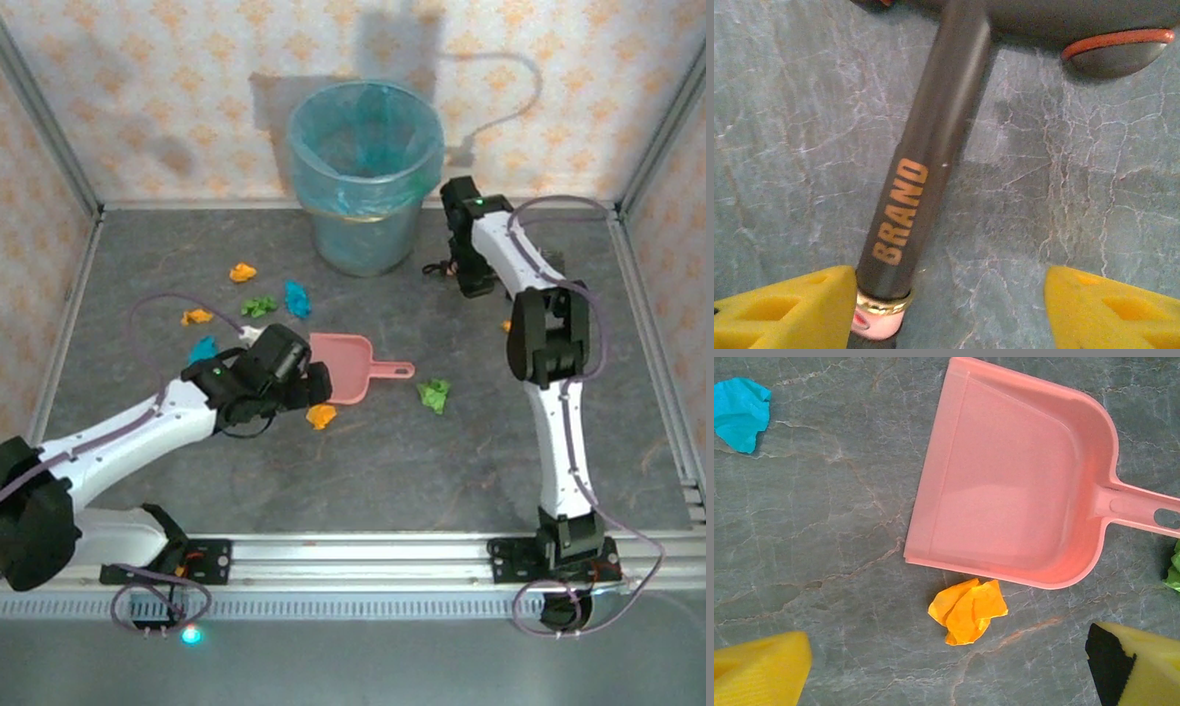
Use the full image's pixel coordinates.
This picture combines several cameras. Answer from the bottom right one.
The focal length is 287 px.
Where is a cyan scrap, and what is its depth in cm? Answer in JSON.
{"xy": [742, 411], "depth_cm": 16.0}
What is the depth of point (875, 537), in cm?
18.5
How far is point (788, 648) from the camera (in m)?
0.080
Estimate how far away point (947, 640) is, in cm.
18.9
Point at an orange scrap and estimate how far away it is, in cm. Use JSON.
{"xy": [968, 610], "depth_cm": 18.7}
